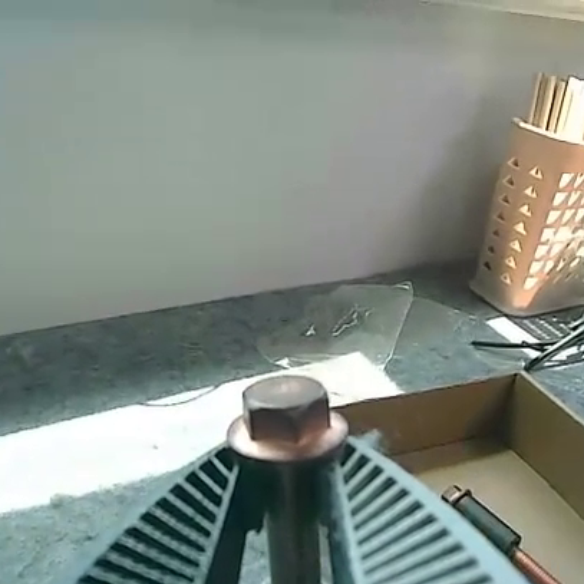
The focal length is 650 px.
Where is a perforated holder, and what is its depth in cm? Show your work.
Pixel: (554, 180)
Endpoints: (524, 315), (569, 142)
Size in the image = sqrt((569 - 524)**2 + (315 - 142)**2) = 179 px
Actual size ~ 15.2 cm
Distance = focal length * actual size / size in the image = 650 * 15.2 / 179 = 55.2 cm
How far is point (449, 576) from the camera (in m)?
0.086
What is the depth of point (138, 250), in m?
0.484
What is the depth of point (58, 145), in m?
0.418
